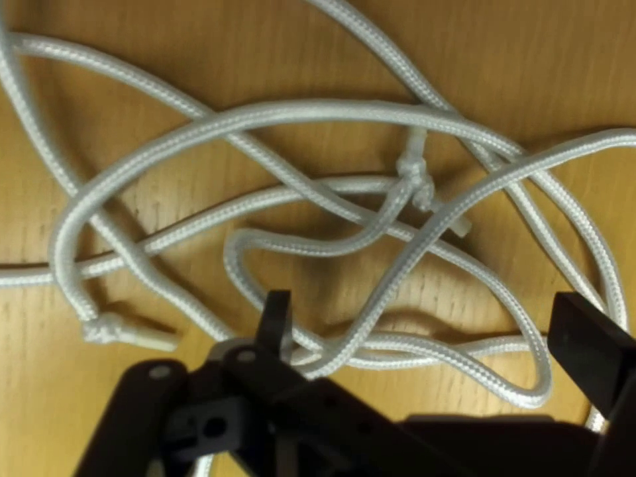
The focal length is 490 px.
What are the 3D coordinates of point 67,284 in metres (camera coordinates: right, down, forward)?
(-0.081, 0.015, 0.159)

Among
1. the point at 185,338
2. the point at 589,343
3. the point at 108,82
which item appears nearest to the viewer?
the point at 589,343

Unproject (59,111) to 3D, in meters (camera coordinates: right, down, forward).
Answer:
(-0.081, -0.040, 0.156)

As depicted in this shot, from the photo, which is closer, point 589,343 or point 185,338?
point 589,343

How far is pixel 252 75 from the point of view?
0.16 metres

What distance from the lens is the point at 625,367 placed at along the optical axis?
12.1 centimetres

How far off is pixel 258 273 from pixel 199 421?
0.07m

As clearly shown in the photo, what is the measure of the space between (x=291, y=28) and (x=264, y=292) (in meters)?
0.09

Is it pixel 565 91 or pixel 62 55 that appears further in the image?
pixel 565 91

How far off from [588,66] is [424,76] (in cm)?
6.2

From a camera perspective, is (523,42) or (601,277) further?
(601,277)

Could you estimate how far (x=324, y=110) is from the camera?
15.3 centimetres

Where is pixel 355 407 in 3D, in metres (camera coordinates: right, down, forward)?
(0.007, 0.031, 0.089)

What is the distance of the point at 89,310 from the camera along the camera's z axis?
0.17m

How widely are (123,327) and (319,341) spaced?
2.73 inches

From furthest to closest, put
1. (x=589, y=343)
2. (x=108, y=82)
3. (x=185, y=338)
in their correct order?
(x=185, y=338) > (x=108, y=82) > (x=589, y=343)

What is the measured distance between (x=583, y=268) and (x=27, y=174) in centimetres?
20.5

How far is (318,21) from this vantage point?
0.16 metres

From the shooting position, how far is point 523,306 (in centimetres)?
19.2

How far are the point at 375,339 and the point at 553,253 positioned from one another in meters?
0.08

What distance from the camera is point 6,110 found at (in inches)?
6.05

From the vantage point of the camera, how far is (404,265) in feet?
0.53

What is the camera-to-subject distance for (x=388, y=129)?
0.556 feet
